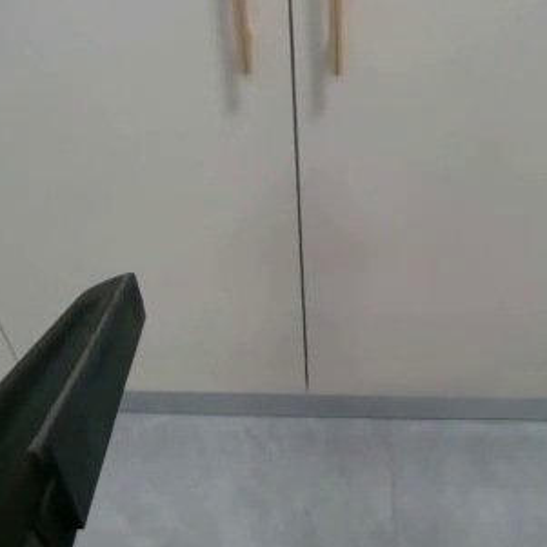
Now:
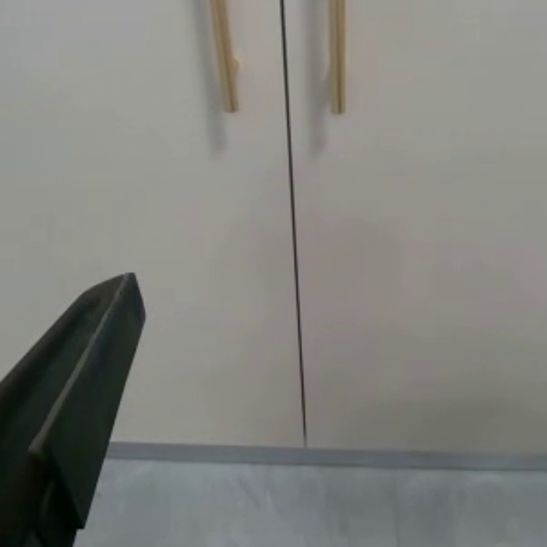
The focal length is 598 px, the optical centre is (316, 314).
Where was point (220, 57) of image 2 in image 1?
[237, 25]
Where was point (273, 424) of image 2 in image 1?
[278, 376]
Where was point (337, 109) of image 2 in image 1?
[335, 73]
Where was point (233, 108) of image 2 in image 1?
[246, 71]
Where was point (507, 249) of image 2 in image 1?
[486, 202]
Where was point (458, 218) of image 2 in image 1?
[442, 173]
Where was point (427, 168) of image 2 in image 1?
[414, 126]
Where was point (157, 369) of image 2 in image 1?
[174, 318]
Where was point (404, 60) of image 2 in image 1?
[393, 30]
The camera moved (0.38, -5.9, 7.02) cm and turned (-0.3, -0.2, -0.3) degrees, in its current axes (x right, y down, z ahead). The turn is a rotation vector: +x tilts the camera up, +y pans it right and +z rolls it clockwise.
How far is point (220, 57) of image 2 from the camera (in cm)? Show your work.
Match in image 1: (237, 25)
Lens distortion: small
With the camera's turn undone = (237, 25) rotated by (0.3, 0.2, 0.3) degrees = (240, 21)
Disparity in y = 21 - 57 = -36 px
Pixels from centre = 21 - 314 = -293 px
Depth = (focal length * move down - pixels from centre * move ahead) / disparity = (598 * (-5.9) - (-293) * 7.02) / (-36) = (-3528.2 - (-2056.86)) / (-36) = -1471.34 / (-36) = 40.9 cm
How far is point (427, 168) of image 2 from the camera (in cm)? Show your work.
Match in image 1: (414, 126)
Lens distortion: small
With the camera's turn undone = (414, 126) rotated by (0.3, 0.2, 0.3) degrees = (417, 123)
Disparity in y = 123 - 168 = -45 px
Pixels from centre = 123 - 314 = -191 px
Depth = (focal length * move down - pixels from centre * move ahead) / disparity = (598 * (-5.9) - (-191) * 7.02) / (-45) = (-3528.2 - (-1340.82)) / (-45) = -2187.38 / (-45) = 48.6 cm
